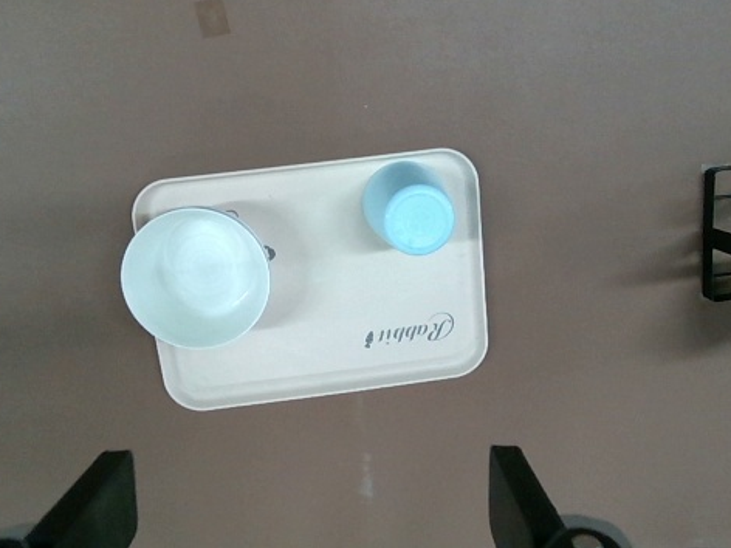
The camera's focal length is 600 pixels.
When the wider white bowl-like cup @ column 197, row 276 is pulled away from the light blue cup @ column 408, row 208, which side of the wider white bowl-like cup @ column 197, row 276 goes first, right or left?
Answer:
left
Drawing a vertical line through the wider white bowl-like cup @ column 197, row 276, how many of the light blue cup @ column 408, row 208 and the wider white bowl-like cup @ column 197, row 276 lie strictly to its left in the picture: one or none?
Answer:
none
